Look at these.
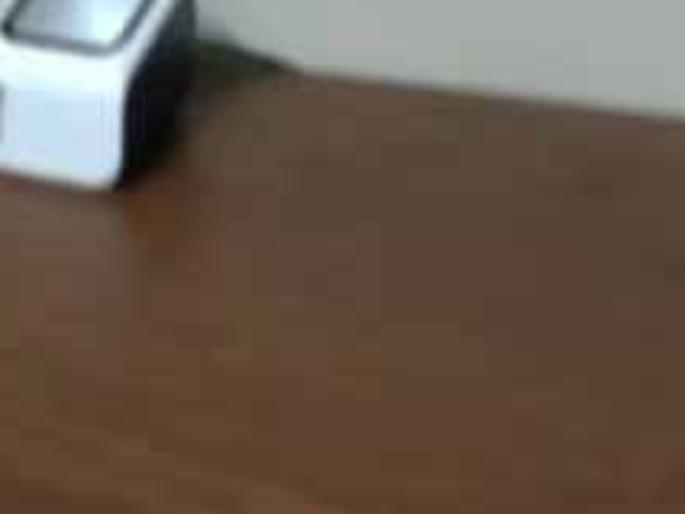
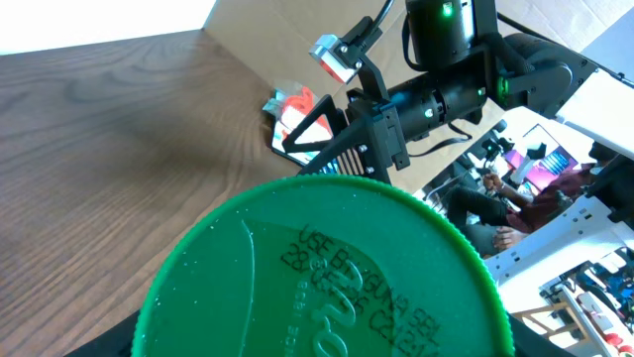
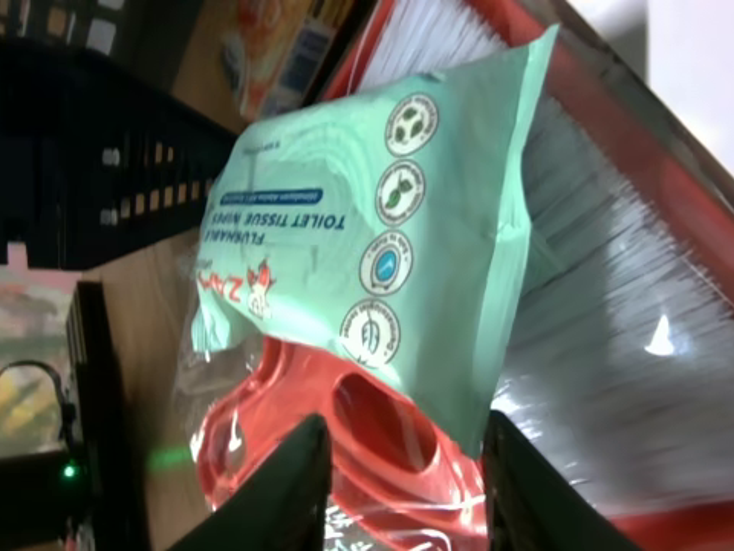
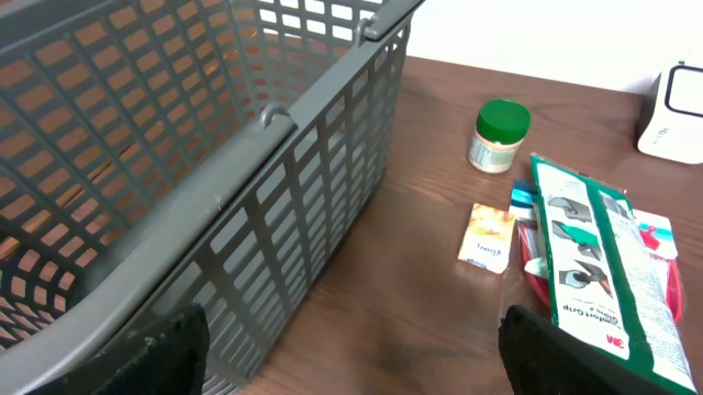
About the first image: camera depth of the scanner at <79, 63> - 49.7 centimetres.
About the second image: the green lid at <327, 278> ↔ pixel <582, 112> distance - 38.1 centimetres.
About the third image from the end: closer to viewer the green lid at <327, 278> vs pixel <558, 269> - The green lid at <327, 278>.
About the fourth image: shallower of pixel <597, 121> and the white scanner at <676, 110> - The white scanner at <676, 110>.
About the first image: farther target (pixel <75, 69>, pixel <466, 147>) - Pixel <466, 147>.
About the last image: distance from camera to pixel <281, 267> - 25.3 centimetres.
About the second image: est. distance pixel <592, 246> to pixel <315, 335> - 50.7 centimetres.
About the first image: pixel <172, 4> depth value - 52.4 centimetres.
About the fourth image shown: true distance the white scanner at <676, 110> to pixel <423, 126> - 29.9 centimetres.
